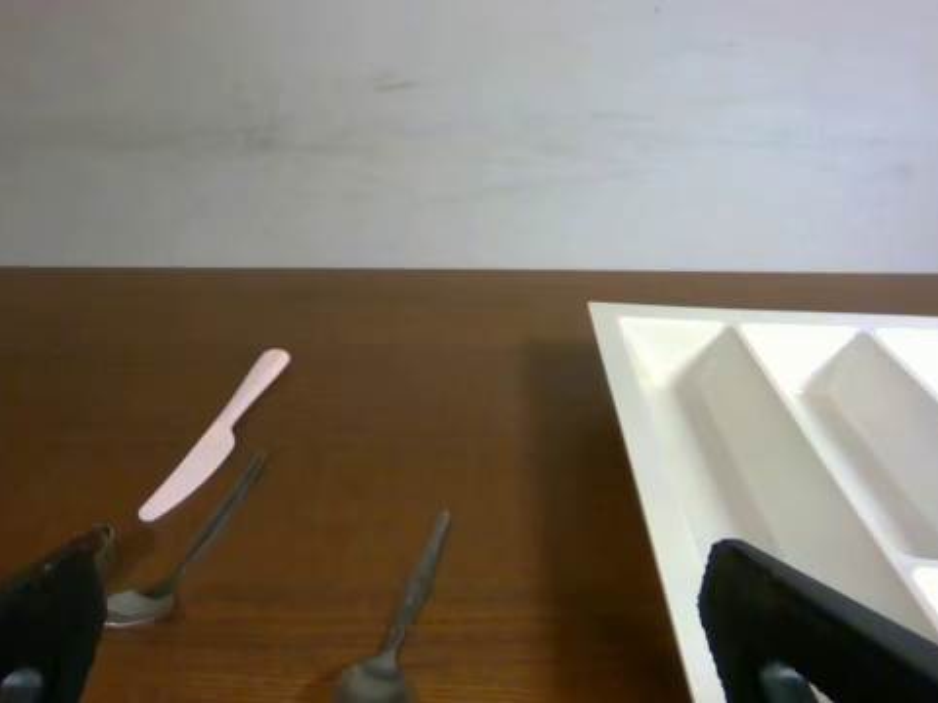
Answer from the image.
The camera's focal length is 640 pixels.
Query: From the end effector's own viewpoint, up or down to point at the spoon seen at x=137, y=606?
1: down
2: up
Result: 1
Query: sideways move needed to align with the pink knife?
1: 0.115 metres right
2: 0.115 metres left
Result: 2
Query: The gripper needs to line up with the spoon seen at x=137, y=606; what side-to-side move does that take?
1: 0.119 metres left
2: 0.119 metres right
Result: 1
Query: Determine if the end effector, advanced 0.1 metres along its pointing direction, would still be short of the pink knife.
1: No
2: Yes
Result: 2
